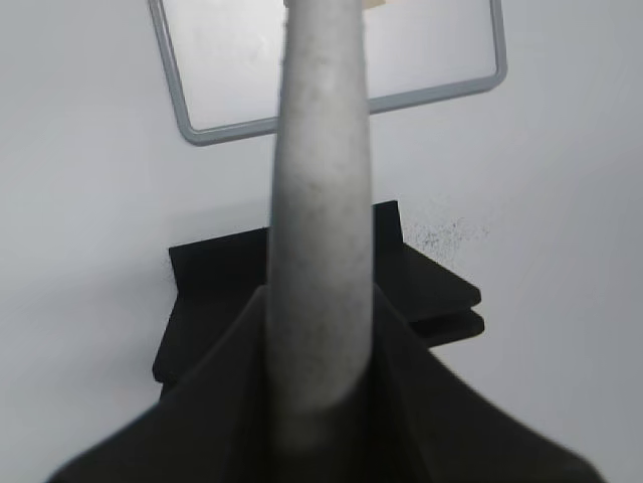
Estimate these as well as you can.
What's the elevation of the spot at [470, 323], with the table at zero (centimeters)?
About 11.6 cm.
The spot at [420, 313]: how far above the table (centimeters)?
About 11.9 cm.
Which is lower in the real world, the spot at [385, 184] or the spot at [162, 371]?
The spot at [385, 184].
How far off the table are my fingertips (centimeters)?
About 21.9 cm.
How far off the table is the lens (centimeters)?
About 33.2 cm.
